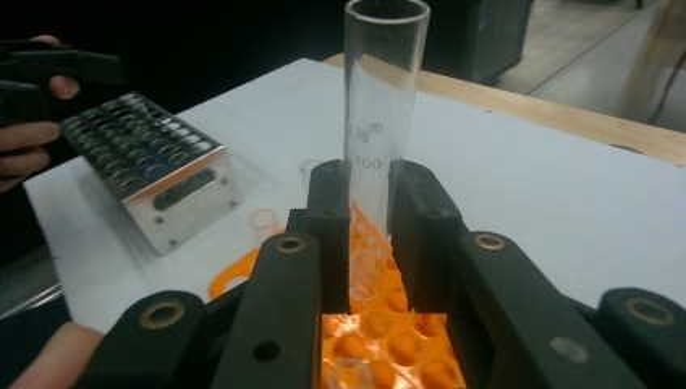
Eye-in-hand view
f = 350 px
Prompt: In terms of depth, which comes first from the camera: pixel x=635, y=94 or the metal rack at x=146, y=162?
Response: It looks like the metal rack at x=146, y=162 is nearer.

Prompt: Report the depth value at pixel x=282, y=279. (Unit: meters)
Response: 0.061 meters from the camera.

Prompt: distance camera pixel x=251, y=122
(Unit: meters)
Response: Looks like 0.526 meters.

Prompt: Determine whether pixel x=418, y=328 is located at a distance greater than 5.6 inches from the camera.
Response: Yes.

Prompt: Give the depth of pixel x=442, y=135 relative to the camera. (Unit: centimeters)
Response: About 43.6 centimeters.

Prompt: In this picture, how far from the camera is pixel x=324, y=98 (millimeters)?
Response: It's roughly 555 millimeters from the lens.

